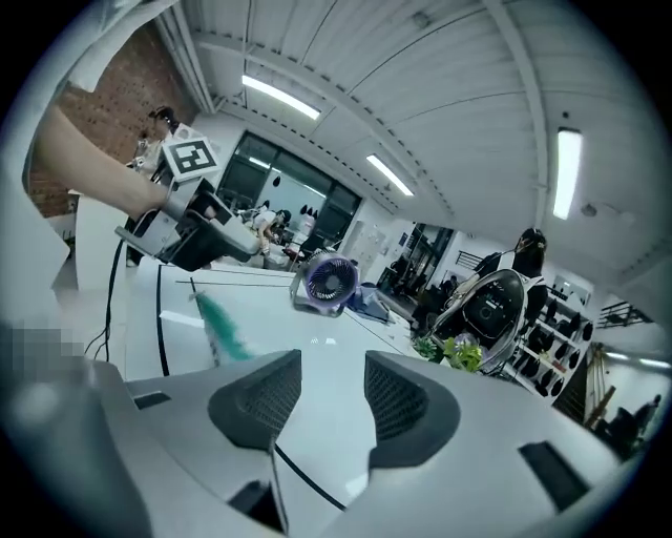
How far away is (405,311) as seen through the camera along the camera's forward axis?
369.8cm

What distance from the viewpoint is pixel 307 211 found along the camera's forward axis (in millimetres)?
3996

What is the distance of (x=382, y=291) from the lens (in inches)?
196.98

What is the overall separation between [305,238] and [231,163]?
2.518 m

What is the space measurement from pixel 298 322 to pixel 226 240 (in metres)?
0.255

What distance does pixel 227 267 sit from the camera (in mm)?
453

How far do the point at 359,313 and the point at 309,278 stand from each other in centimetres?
69.3

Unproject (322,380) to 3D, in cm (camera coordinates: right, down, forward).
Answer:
(-1.3, 18.0, 24.1)

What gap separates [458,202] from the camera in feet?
8.196

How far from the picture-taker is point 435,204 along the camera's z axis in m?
2.908

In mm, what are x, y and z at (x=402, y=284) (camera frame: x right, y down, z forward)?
(2544, 330, 5316)

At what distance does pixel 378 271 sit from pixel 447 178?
10.399 feet

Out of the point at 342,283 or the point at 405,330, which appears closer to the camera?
the point at 342,283

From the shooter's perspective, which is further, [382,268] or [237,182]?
[382,268]

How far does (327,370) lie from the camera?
268 millimetres

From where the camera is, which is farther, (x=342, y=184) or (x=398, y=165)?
(x=342, y=184)

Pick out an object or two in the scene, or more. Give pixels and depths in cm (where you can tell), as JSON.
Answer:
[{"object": "green strip", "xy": [223, 327]}, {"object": "green plant", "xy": [459, 352], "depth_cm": 31.0}, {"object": "fan", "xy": [327, 284], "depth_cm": 41.9}]

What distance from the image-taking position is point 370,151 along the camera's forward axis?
2.531 m
